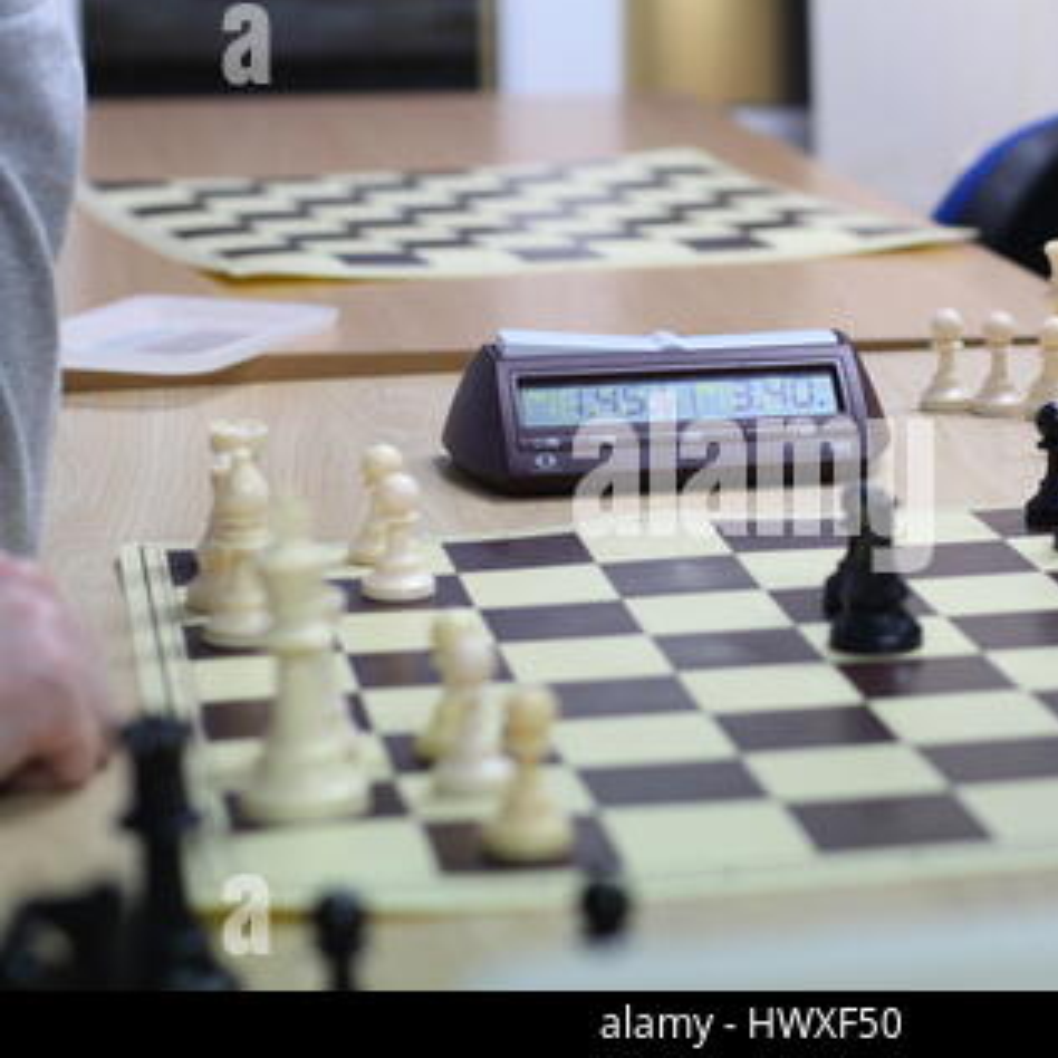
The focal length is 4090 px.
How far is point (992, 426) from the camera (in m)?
1.654
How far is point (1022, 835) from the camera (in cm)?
114.3
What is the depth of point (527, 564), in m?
1.412
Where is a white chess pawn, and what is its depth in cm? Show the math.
Pixel: (527, 788)
Edge pixels: (527, 862), (530, 691)
Apparent size = sqrt((530 - 527)^2 + (862 - 691)^2) = 171 px
True size ≈ 4.7 cm
Depth = focal length * true size / apparent size = 4090 * 4.7 / 171 = 112.4 cm
